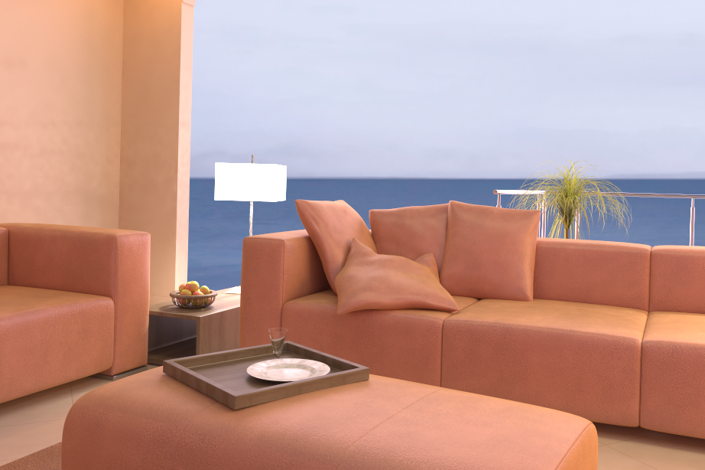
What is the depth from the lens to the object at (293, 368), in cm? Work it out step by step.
Edge pixels: (246, 369), (330, 369)
True size across the view ≈ 24.3 cm
Apparent size = 330 − 246 = 84 px
Focal length ≈ 680 px
Depth = focal length × true size ÷ apparent size = 680 × 24.3 ÷ 84 = 196.7 cm
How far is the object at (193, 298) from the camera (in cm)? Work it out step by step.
Edge pixels: (169, 295), (216, 295)
True size across the view ≈ 24.1 cm
Apparent size = 216 − 169 = 47 px
Depth = focal length × true size ÷ apparent size = 680 × 24.1 ÷ 47 = 348.7 cm
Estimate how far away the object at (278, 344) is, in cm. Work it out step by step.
Edge pixels: (277, 327), (277, 357)
True size across the view ≈ 9.6 cm
Apparent size = 357 − 327 = 30 px
Depth = focal length × true size ÷ apparent size = 680 × 9.6 ÷ 30 = 217.6 cm
